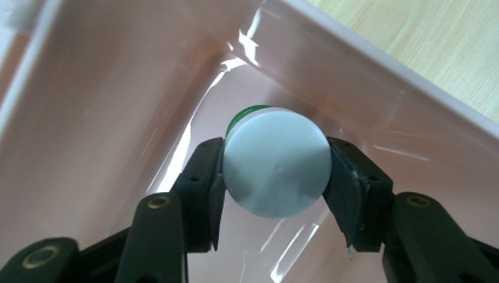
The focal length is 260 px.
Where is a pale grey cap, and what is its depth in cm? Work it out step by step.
Pixel: (274, 163)
Edge pixels: (277, 107), (277, 217)
Size in pixels = 217 - 107 = 110 px
True size ~ 3.7 cm
Distance from the camera = focal length * true size / size in pixels = 260 * 3.7 / 110 = 8.7 cm
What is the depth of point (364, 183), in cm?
7.0
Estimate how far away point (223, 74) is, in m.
0.20
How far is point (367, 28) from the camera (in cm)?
18.8
